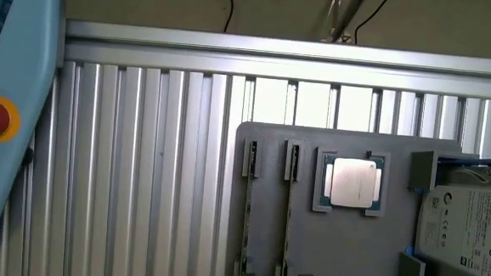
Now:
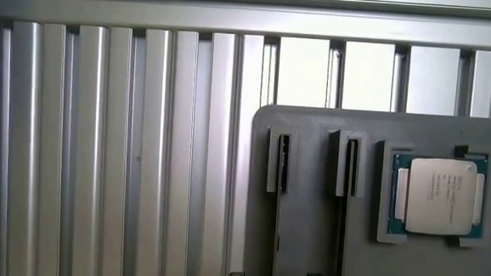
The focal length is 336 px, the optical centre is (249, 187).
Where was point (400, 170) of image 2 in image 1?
[328, 165]
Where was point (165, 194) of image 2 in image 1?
[178, 177]
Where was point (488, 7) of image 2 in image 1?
[390, 62]
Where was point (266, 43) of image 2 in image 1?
[247, 81]
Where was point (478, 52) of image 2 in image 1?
[384, 90]
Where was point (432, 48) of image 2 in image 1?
[354, 87]
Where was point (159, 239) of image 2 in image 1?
[173, 207]
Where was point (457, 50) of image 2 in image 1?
[370, 89]
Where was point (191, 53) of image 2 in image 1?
[198, 86]
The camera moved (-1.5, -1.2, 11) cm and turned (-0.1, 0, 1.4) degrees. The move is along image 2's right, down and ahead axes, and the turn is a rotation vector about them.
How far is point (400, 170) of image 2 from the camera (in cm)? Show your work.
Same point in image 1: (328, 165)
Lens distortion: small
With the camera's turn undone = (328, 165) rotated by (0.1, 0, -1.4) degrees = (327, 162)
Parallax in x = 327 - 400 = -73 px
Pixels from centre = 327 - 249 = 78 px
Depth = (focal length * move right - pixels from centre * move ahead) / parallax = (336 * (-1.5) - 78 * 11) / (-73) = (-504 - 858) / (-73) = -1362 / (-73) = 18.7 cm
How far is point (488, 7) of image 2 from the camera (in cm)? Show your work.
Same point in image 1: (390, 62)
Lens distortion: small
With the camera's turn undone = (390, 62) rotated by (0.1, 0, -1.4) degrees = (387, 58)
Parallax in x = 387 - 488 = -101 px
Pixels from centre = 387 - 249 = 138 px
Depth = (focal length * move right - pixels from centre * move ahead) / parallax = (336 * (-1.5) - 138 * 11) / (-101) = (-504 - 1518) / (-101) = -2022 / (-101) = 20.0 cm
